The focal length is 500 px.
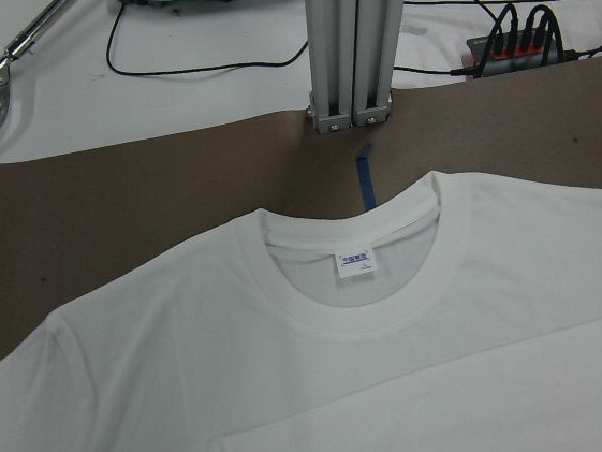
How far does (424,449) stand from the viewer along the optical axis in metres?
0.34

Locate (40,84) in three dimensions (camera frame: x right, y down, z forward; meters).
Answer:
(-0.323, -0.176, 0.620)

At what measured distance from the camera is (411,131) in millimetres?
435

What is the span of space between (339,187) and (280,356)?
0.484 ft

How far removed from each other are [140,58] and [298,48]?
0.20 meters

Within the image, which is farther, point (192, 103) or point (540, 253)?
point (192, 103)

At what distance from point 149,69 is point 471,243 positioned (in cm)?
44.4

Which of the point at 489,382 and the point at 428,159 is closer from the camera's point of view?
the point at 489,382

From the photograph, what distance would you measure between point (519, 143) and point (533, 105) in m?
0.04

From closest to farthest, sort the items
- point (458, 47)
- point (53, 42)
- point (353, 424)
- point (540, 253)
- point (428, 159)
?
point (353, 424) < point (540, 253) < point (428, 159) < point (458, 47) < point (53, 42)

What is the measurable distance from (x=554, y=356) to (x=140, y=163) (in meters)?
0.37

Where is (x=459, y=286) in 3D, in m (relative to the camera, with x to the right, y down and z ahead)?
(0.124, 0.047, 0.385)

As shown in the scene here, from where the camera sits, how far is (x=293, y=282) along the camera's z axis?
1.301 feet

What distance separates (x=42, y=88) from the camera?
61.7 cm

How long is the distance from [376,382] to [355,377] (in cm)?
1.5

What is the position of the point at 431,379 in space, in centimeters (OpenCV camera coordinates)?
(9.5, 11.2, 36.1)

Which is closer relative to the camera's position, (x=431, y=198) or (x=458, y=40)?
(x=431, y=198)

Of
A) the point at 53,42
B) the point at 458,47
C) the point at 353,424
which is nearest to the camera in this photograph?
the point at 353,424

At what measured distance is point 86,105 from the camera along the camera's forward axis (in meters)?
0.60

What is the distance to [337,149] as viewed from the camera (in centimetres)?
43.4

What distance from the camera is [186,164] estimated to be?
0.44m

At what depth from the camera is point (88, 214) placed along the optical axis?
17.03 inches

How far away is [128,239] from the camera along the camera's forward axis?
421 mm
